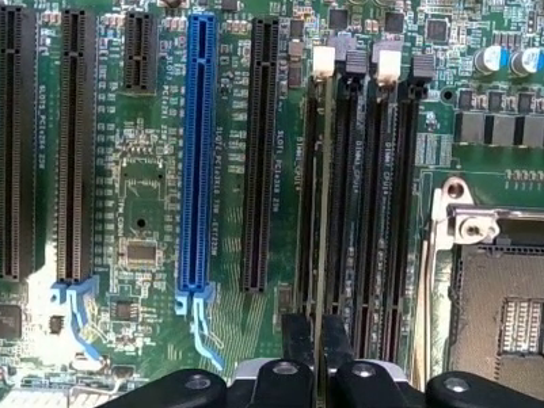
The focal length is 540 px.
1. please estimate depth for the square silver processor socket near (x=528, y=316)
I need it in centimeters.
18.9 cm.
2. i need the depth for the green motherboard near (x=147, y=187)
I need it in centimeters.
18.2 cm.
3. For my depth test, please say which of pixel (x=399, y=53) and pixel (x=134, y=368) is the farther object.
Pixel (x=134, y=368).
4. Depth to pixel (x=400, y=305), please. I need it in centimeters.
18.5 cm.
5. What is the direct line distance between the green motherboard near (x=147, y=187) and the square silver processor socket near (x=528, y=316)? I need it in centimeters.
14.0 cm.
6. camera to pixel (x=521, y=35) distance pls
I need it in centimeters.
17.7 cm.
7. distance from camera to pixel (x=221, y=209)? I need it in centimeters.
18.3 cm.
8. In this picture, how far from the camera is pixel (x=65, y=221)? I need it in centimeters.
17.4 cm.
